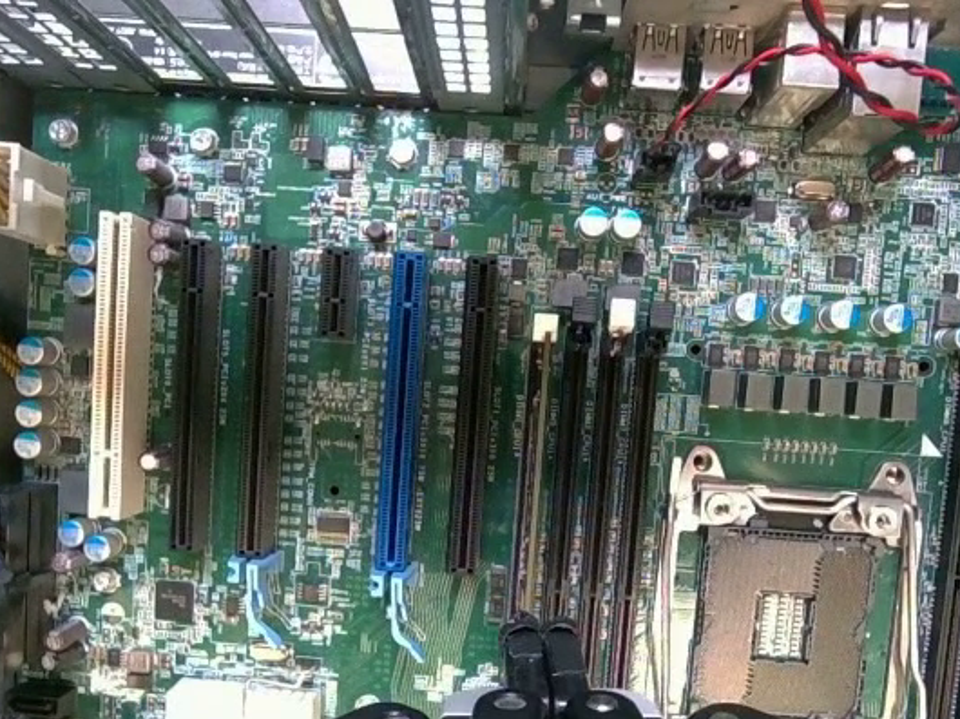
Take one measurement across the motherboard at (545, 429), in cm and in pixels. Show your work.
Physical span ~ 27.5 cm
Endpoints: (28, 462), (956, 403)
Span in pixels = sqrt((956 - 28)**2 + (462 - 403)**2) = 930 px
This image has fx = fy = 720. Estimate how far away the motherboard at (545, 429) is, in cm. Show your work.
Depth = focal length * physical span / span in pixels = 720 * 27.5 / 930 = 21.3 cm
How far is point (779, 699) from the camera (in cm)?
21.0
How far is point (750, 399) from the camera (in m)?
0.20
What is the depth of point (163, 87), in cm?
20.4
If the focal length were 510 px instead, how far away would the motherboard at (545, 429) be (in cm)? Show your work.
Depth = focal length * physical span / span in pixels = 510 * 27.5 / 930 = 15.1 cm
